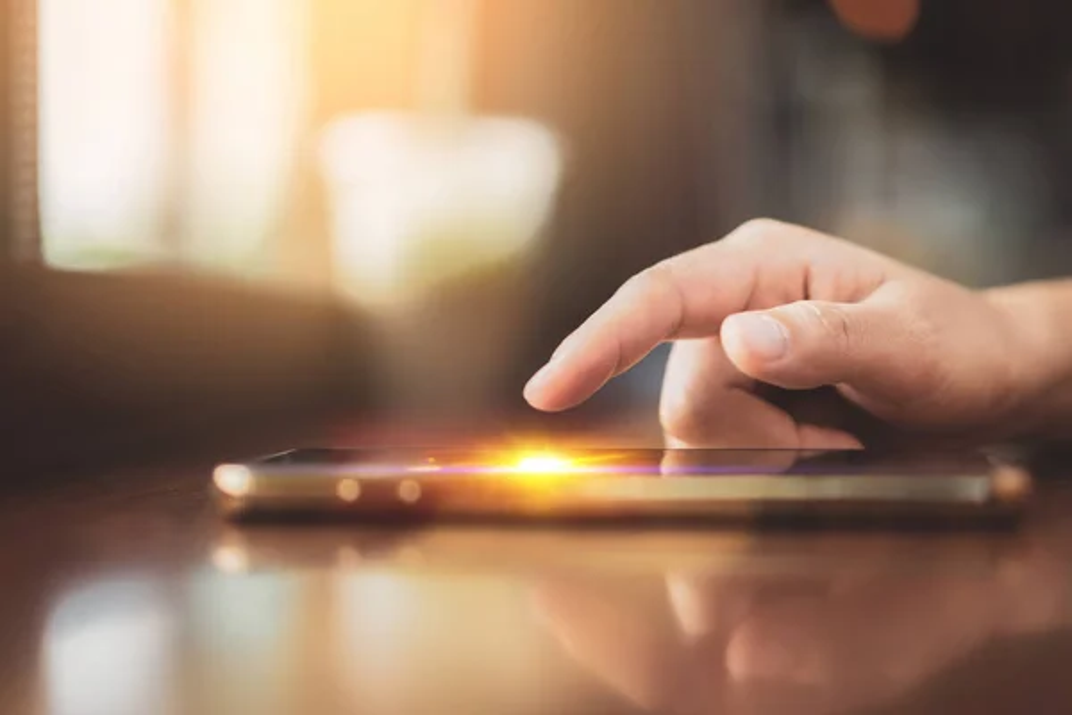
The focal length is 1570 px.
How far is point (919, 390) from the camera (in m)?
0.367
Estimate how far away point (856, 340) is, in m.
0.338
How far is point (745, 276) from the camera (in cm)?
38.5
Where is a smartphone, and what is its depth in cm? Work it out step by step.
Location: (620, 485)
Edges: (213, 485), (1028, 485)
Size in pixels = 1028 - 213 = 815 px
Real size ≈ 14.8 cm
Depth = focal length · real size / size in pixels = 1570 · 14.8 / 815 = 28.5 cm
